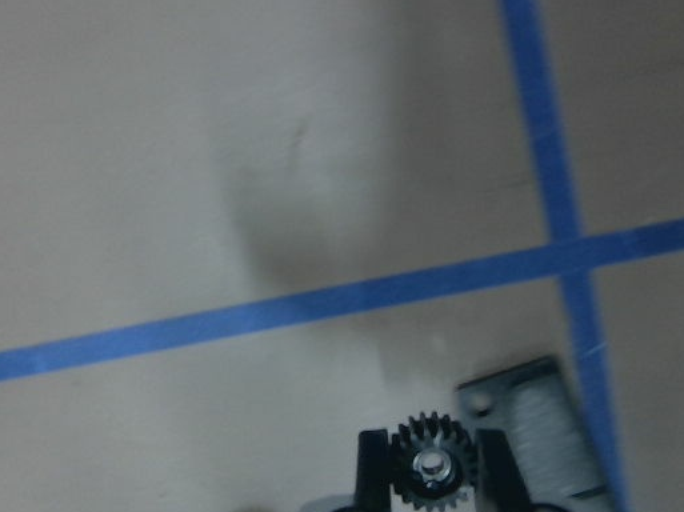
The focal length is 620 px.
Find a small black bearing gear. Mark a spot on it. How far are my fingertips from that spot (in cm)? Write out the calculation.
Where the fingertips would meet: pixel (431, 468), depth ~ 16.0 cm
Small black bearing gear: pixel (435, 458), depth ~ 14.3 cm
Forward = object depth - fingertip depth = 14.3 - 16.0 = -1.7 cm
Right of the fingertips ~ -0.1 cm
Down from the fingertips ~ -0.9 cm
Distance = sqrt(forward**2 + right**2 + down**2) = sqrt((-1.7)**2 + (-0.1)**2 + (-0.9)**2) = 1.9 cm
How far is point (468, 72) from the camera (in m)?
0.17
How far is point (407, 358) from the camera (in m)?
0.19
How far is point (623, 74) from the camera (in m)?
0.17
